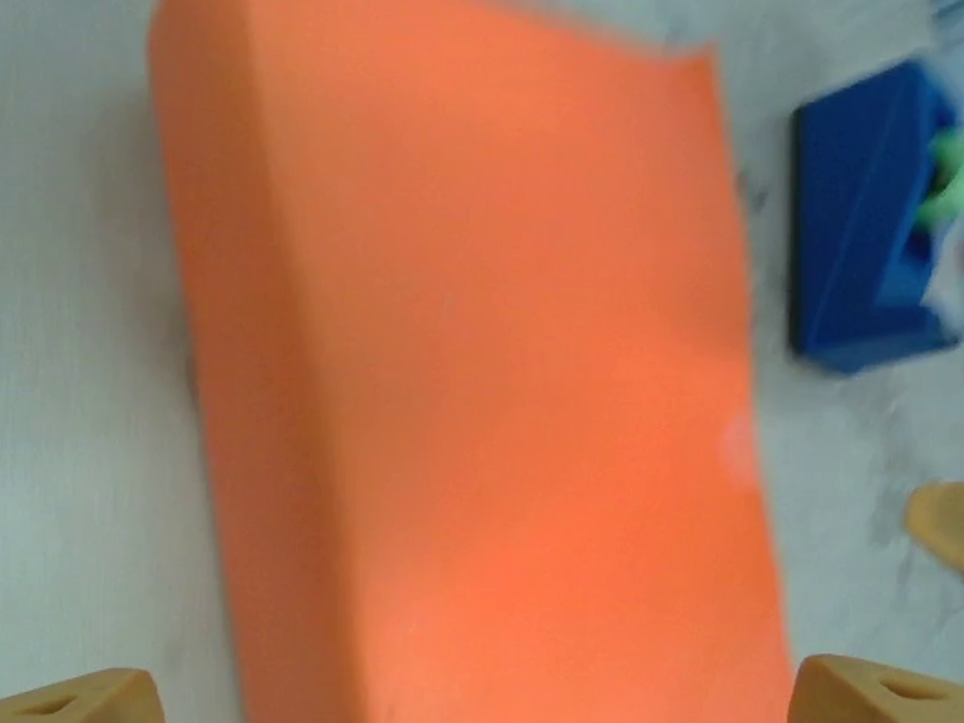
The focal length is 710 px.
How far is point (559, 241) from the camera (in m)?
0.174
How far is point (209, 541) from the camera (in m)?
0.186
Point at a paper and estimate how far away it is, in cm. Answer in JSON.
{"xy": [471, 457], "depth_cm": 15.4}
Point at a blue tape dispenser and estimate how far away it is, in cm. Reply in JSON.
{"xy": [873, 238], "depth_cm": 36.0}
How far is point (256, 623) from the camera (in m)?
0.168
